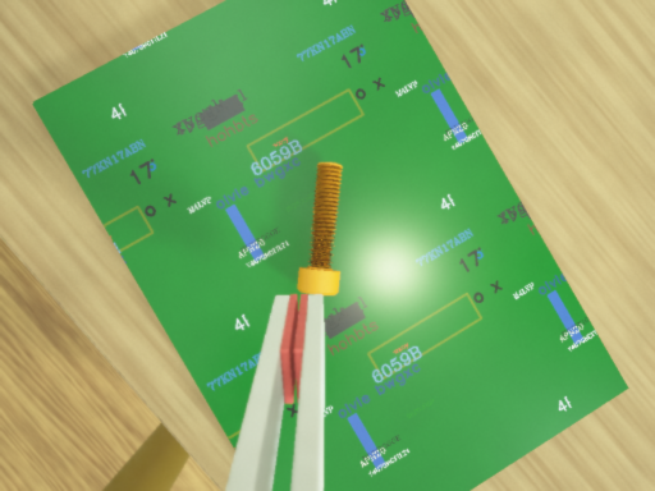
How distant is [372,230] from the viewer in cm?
15.0

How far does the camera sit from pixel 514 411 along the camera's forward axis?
15.2 cm

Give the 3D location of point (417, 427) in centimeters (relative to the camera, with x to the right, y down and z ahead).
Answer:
(3.6, 7.3, 14.9)

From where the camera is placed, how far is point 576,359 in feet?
0.504

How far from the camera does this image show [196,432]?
0.155m

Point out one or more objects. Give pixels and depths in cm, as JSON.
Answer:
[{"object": "bolt", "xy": [324, 232], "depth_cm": 13.6}, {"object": "book", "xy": [412, 249], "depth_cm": 15.1}]

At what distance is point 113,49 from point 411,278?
15.7cm

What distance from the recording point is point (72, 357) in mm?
1032

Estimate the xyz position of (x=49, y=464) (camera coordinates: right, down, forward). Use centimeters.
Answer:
(-76.4, 60.3, 102.2)

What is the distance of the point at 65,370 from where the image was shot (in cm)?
103.0

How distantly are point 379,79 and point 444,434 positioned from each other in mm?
146

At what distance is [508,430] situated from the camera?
15.1cm

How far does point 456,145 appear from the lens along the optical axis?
0.153 metres

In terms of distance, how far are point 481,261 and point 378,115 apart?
73 mm

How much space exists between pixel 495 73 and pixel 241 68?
0.111 meters
